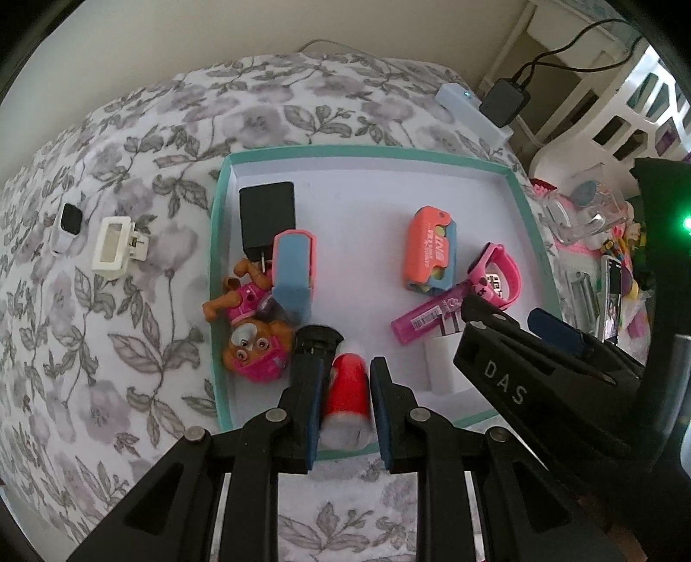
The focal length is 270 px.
Quick check: how far is the spot at pixel (353, 319) from the spot at pixel (383, 326), in centimeters? Roughly is fine. Reply in plain English.
=> Taking depth into account, the spot at pixel (353, 319) and the spot at pixel (383, 326) are 2 cm apart.
Does the camera see the spot at pixel (383, 326) from a shorter distance than the spot at pixel (311, 407)? Yes or no?
=> no
Compute the depth of the spot at pixel (341, 333) in camera coordinates. Report lengths in centimeters. Roughly is fine. Reply in plain English.
=> The scene depth at the spot at pixel (341, 333) is 19 cm.
In three-dimensional space, how far apart are the spot at pixel (341, 333) and the spot at pixel (513, 155), in centimeters? Roughly is fine. Reply in plain English.
=> The distance of the spot at pixel (341, 333) from the spot at pixel (513, 155) is about 35 cm.
What's the camera depth reading for the spot at pixel (513, 155), in centimeters? Roughly is fine. Reply in plain English.
=> The distance from the camera to the spot at pixel (513, 155) comes out to 29 cm.
How far away from the viewer does the spot at pixel (236, 177) sit, in centimeters? Roughly is fine. Reply in plain English.
=> The spot at pixel (236, 177) appears at a camera distance of 21 cm.
